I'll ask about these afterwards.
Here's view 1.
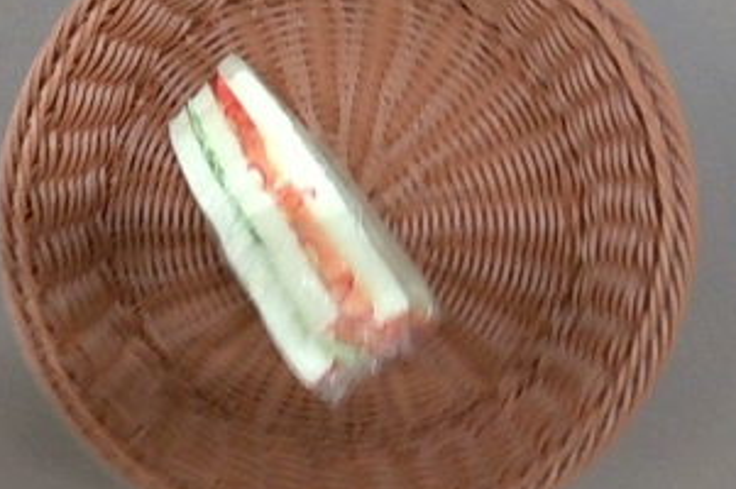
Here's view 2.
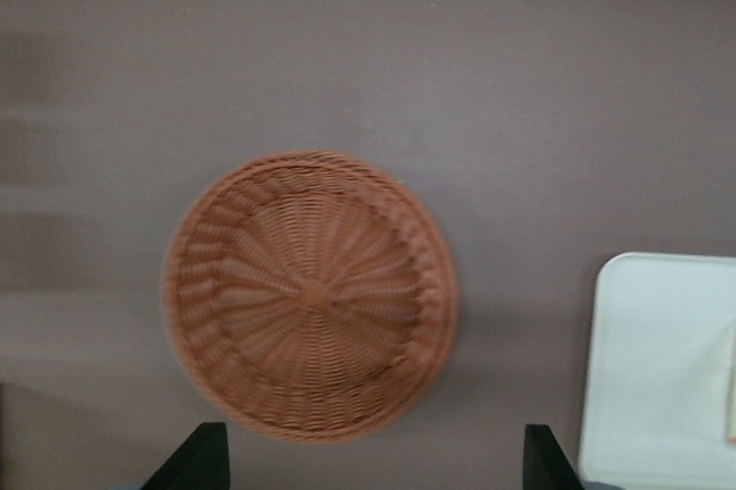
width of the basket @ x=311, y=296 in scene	291 millimeters.
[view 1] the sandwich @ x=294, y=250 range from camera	348 millimeters.
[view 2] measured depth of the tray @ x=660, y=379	543 millimeters.
